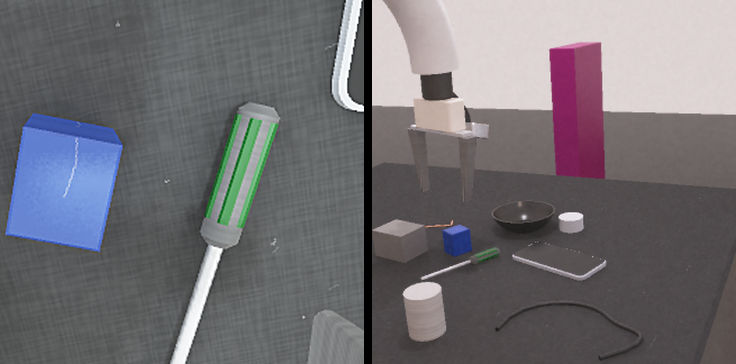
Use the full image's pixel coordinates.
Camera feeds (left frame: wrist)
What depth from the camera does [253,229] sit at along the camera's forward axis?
0.679 feet

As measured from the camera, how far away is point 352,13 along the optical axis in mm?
187

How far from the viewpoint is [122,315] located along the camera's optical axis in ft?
0.67

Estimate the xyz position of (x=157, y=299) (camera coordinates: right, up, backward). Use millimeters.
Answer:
(-11, -49, -206)

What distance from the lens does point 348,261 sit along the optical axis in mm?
219

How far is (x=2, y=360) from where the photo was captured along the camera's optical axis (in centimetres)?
19.9

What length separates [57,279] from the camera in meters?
0.20

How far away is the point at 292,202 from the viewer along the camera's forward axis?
0.681 feet

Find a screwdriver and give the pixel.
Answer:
(222, 223)

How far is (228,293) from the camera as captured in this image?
0.21 metres

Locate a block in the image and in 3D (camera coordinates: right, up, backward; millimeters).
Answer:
(63, 182), at (-36, 0, -146)

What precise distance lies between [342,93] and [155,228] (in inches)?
3.24

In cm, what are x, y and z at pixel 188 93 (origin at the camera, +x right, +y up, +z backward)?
(0.2, 3.2, -18.9)
